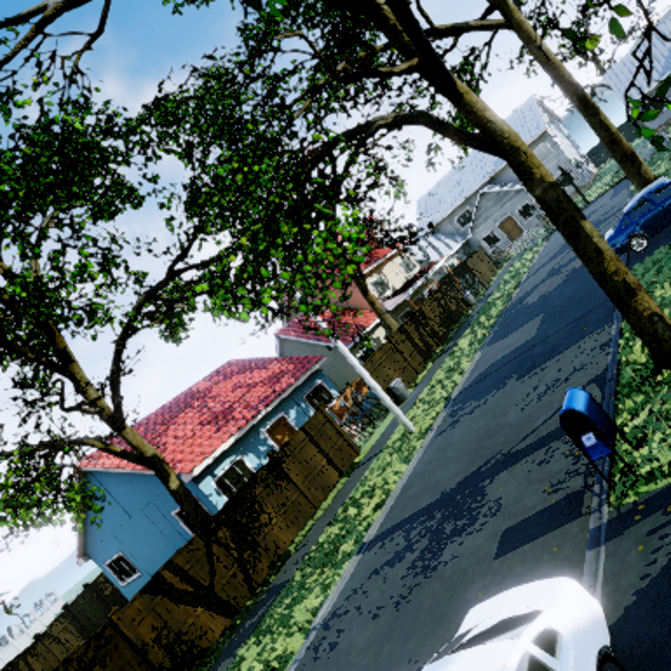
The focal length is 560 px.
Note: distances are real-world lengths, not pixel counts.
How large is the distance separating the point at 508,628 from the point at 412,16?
27.8ft

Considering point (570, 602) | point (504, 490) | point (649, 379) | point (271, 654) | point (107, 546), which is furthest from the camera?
point (107, 546)

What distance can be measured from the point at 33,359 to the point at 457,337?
64.2 feet

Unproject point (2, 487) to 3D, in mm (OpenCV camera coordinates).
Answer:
(-7484, 3441, 13973)

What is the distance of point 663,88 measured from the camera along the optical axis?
3053 mm

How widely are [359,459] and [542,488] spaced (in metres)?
12.7

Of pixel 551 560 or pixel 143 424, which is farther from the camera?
pixel 143 424

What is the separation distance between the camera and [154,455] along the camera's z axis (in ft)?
59.2

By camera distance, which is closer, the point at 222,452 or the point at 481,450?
the point at 481,450

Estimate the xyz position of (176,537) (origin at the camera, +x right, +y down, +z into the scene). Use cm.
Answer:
(-649, 849, 2485)

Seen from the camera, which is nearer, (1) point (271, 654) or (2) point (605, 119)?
(1) point (271, 654)

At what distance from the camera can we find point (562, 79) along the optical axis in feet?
73.4

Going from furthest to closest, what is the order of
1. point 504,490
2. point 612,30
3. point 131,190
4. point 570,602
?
point 131,190 > point 504,490 > point 570,602 > point 612,30

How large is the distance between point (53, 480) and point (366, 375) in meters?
9.47

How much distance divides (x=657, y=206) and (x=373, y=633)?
1490 cm

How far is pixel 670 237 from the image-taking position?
52.4 feet

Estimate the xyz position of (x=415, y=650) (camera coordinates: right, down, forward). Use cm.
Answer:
(124, 468, 832)

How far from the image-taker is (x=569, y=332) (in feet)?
52.2

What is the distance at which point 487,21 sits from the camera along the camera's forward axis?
2280 centimetres

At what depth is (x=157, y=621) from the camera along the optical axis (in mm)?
14895

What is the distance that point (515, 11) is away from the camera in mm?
22422

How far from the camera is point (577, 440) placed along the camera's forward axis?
7636 millimetres

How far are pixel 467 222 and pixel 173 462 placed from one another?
37.8 m
